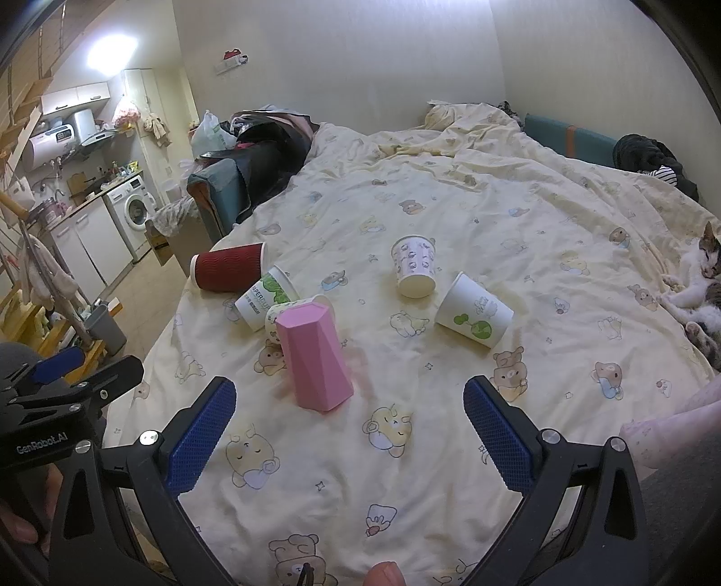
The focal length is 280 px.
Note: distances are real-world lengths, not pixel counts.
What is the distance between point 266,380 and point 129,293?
2187 millimetres

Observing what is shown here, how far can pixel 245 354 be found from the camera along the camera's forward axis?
352 mm

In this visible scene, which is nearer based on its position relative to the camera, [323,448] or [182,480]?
[182,480]

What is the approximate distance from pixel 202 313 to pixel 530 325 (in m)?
0.48

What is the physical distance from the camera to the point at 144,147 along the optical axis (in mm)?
2051

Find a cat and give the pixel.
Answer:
[696, 289]

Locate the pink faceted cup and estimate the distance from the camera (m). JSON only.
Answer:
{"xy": [316, 356], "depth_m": 0.246}

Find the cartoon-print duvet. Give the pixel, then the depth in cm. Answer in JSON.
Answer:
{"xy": [451, 451], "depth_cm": 21.1}

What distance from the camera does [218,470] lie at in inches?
8.38

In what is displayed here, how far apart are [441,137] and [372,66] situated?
0.73 meters

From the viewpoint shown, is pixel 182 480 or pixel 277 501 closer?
pixel 182 480

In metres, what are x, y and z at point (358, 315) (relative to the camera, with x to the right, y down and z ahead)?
(0.012, 0.021, 0.380)

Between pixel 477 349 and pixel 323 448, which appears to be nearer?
pixel 323 448

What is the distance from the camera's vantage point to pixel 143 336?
1266 mm

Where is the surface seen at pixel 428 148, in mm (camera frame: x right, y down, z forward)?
(351, -668, 1060)

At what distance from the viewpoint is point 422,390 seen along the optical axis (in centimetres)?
27.6

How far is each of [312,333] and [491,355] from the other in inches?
8.18

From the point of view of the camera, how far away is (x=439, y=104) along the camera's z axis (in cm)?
123.5

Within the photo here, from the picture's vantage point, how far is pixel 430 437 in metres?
0.23

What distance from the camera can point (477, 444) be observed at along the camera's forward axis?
0.21 meters
